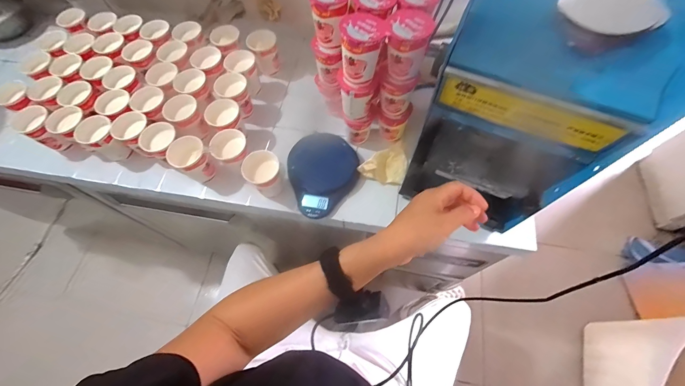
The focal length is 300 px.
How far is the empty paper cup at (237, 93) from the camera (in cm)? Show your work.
Opposite edges: (214, 81), (252, 110)
Physical span ~ 10.5 cm
Span in pixels = sqrt((252 - 214)**2 + (110 - 81)**2) = 48 px
Distance = focal length * physical span / span in pixels = 300 * 10.5 / 48 = 65.6 cm
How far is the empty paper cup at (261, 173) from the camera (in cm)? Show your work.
Opposite edges: (265, 149), (265, 197)
Physical span ~ 8.9 cm
Span in pixels = 197 - 149 = 48 px
Distance = focal length * physical span / span in pixels = 300 * 8.9 / 48 = 55.6 cm
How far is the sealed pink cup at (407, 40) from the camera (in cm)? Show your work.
Opposite edges: (410, 8), (410, 79)
Physical span ~ 11.0 cm
Span in pixels = 79 - 8 = 71 px
Distance = focal length * physical span / span in pixels = 300 * 11.0 / 71 = 46.5 cm
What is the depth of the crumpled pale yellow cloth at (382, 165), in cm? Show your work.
Opposite edges: (358, 167), (406, 166)
Physical span ~ 9.8 cm
Span in pixels = sqrt((406 - 358)**2 + (167 - 166)**2) = 48 px
Distance = focal length * physical span / span in pixels = 300 * 9.8 / 48 = 61.2 cm
